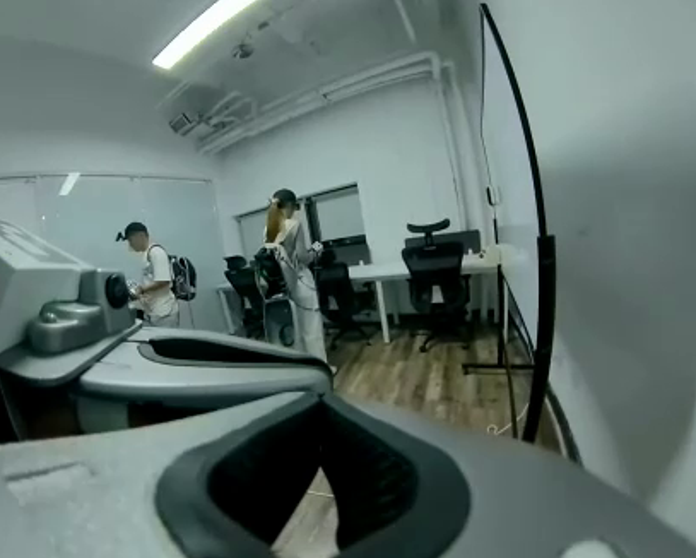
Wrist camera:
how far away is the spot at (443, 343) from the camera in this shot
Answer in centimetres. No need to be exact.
258 centimetres
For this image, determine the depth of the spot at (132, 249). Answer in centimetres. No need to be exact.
188 centimetres
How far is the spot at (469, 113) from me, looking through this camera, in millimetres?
2363 millimetres
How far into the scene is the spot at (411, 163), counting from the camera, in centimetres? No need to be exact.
276 centimetres
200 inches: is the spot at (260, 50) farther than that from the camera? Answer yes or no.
no
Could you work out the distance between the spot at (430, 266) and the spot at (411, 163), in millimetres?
1274 millimetres
